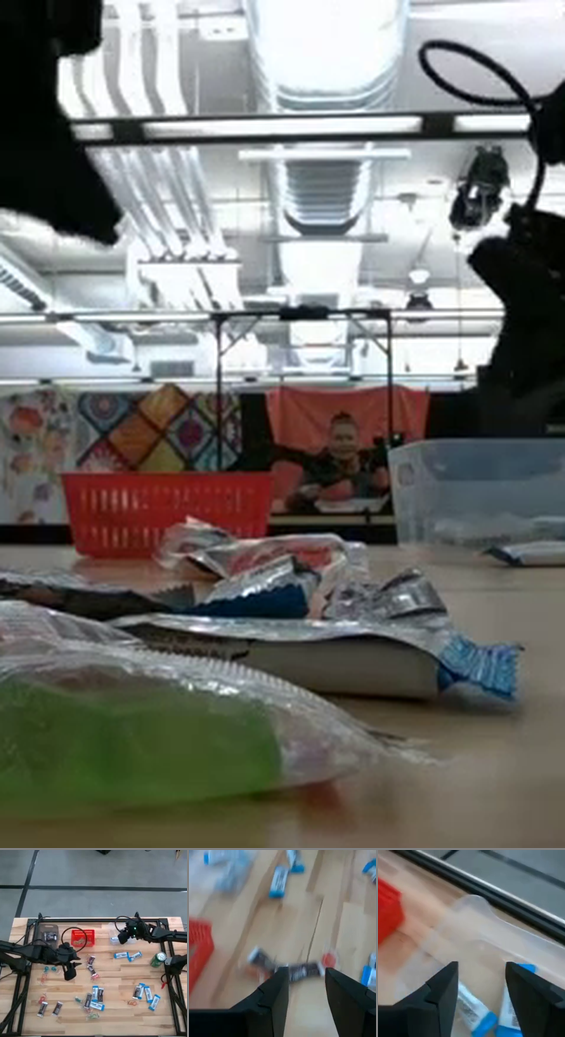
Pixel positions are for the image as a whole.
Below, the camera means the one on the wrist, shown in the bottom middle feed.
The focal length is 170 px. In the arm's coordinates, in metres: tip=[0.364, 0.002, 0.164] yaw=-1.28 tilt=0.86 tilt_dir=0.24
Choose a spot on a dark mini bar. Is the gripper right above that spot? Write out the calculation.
Dark mini bar: pixel (301, 970)
Spot straight below the gripper: (292, 1012)
Offset right in the image ~ 0.013 m
Offset up in the image ~ 0.061 m
Image right, in the arm's axes = (cos(yaw), sin(yaw)) = (cos(-1.28), sin(-1.28)) = (0.287, -0.958)
Image up, in the arm's axes = (-sin(yaw), cos(yaw)) = (0.958, 0.287)
Move = offset right * image right + offset up * image up = 0.013 * (0.287, -0.958) + 0.061 * (0.958, 0.287) = (0.062, 0.005) m
New position = tip + move = (0.364, 0.002) + (0.062, 0.005) = (0.426, 0.007) m
Distance to move = sqrt(0.062**2 + 0.005**2) = 0.062 m
Lined up (within 0.02 m)? 0.062 >= 0.02, so no
